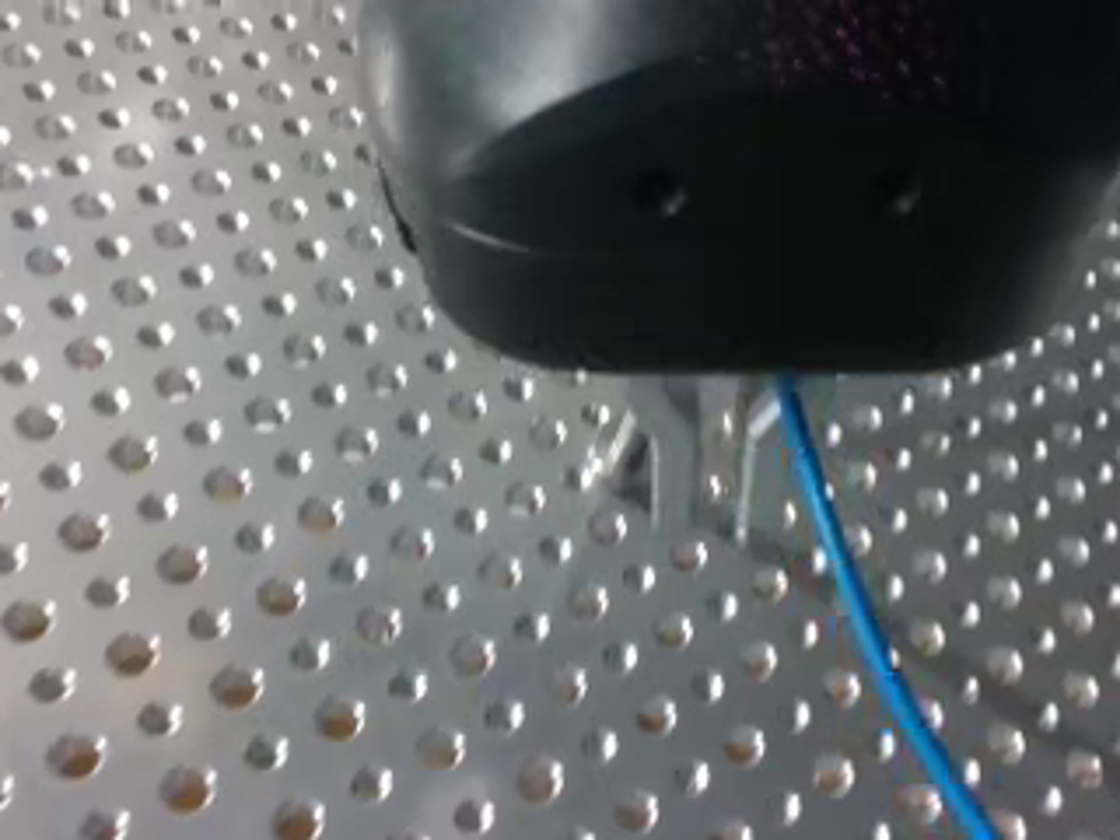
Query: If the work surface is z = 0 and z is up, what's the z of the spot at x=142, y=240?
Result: Measured up from the work surface, the spot at x=142, y=240 is at 0 mm.
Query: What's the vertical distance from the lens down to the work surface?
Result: The lens's height over the work surface is 206 mm.
